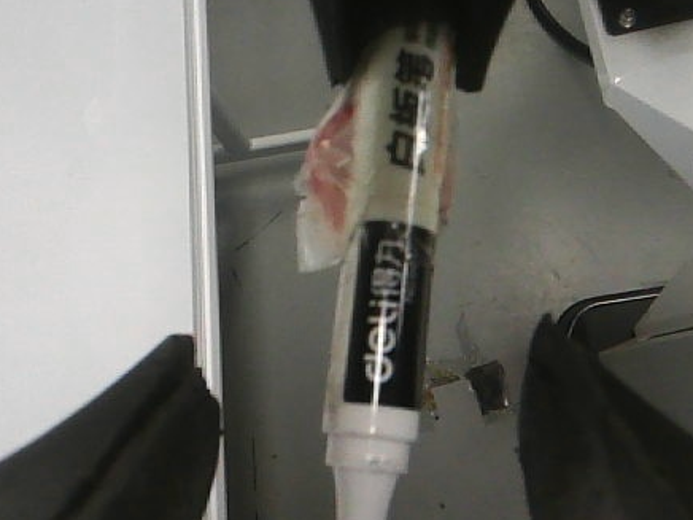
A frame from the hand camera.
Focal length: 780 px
Question: Point column 174, row 463 to point column 156, row 461, how far in centimetres? Format: JSON
Answer: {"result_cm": 0.6}

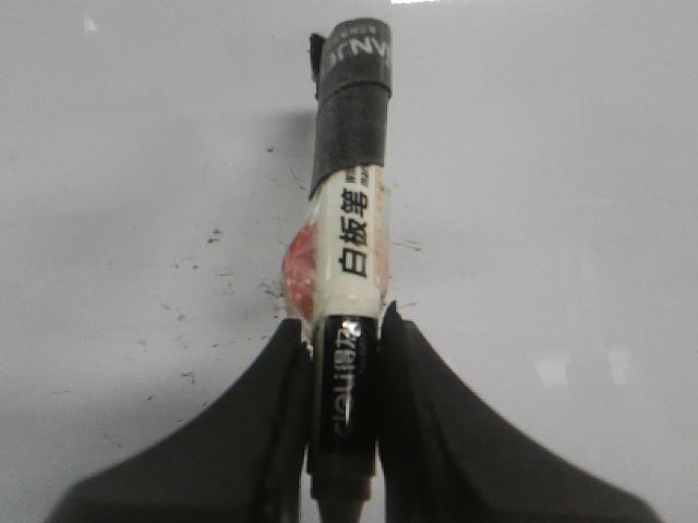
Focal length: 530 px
Question: Point column 375, row 421 to point column 455, row 83, how far in centimetres? Format: JSON
Answer: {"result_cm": 12.5}

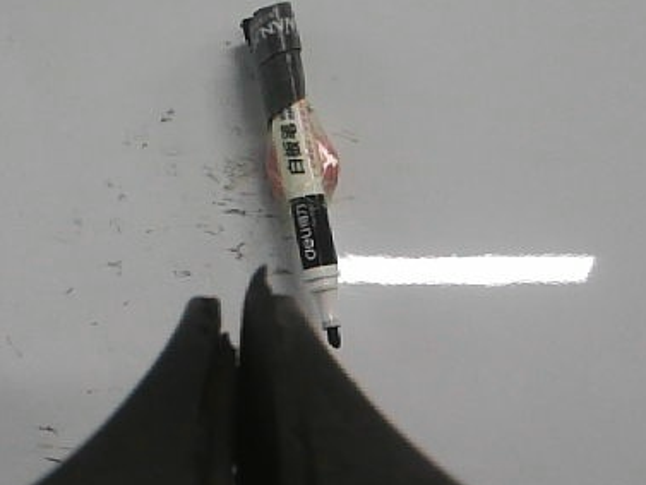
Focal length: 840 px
Question: Point column 370, row 35 to point column 465, row 369, how far in centimetres? Format: JSON
Answer: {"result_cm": 14.4}

